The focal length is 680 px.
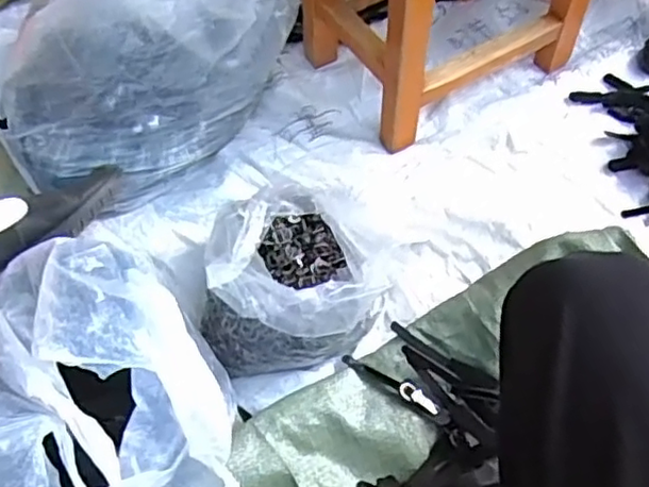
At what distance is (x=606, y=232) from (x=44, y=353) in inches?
21.37

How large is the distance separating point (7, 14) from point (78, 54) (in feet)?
1.191

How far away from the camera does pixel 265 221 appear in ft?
2.235

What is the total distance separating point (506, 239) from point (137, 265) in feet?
1.411

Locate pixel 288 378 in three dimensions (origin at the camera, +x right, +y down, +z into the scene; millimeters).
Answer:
(-38, 143, 722)

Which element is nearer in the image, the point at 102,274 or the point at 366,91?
the point at 102,274

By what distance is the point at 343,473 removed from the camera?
2.201 ft

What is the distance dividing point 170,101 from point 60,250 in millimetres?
237

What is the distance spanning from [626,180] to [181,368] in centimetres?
60.9

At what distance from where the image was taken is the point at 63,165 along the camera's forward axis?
79.4cm

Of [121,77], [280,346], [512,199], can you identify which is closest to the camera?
[280,346]

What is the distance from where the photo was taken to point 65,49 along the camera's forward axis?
0.769 metres

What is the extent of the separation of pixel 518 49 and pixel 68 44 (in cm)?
55.9

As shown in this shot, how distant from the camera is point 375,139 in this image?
0.917 meters

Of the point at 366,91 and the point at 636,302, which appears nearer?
the point at 636,302

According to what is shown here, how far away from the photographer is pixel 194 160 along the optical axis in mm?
855

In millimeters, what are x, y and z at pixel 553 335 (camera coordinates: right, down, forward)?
(127, 51, 375)

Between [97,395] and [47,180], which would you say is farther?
[47,180]

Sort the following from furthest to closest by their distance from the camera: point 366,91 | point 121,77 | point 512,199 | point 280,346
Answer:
point 366,91 > point 512,199 > point 121,77 > point 280,346

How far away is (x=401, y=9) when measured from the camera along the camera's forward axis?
0.722 metres

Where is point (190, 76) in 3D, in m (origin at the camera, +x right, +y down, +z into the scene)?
(-0.155, -0.194, 0.787)

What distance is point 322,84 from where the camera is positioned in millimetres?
969

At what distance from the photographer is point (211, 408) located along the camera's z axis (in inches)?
23.25
